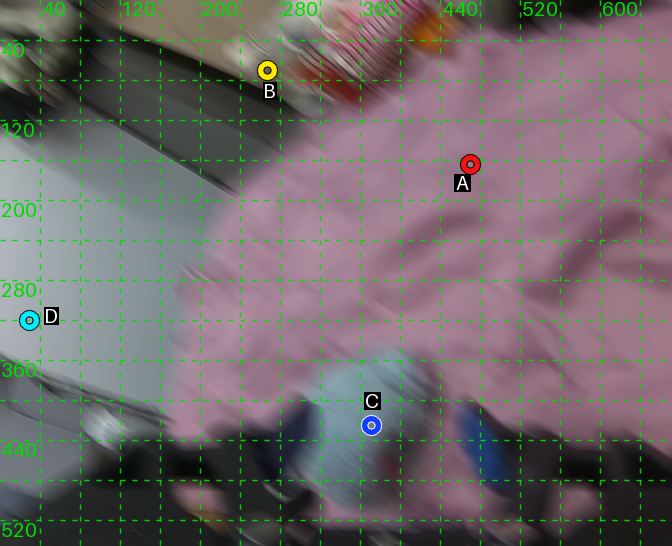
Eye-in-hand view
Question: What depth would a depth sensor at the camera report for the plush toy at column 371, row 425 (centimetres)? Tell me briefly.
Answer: Close to 21.5 cm.

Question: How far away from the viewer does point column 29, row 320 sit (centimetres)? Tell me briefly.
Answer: The depth is 109.7 cm.

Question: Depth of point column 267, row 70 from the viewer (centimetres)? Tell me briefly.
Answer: Close to 65.8 cm.

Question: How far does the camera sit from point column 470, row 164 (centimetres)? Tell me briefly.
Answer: Roughly 30.2 cm.

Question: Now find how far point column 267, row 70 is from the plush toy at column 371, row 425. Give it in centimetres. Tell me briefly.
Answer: Best guess: 63.1 cm.

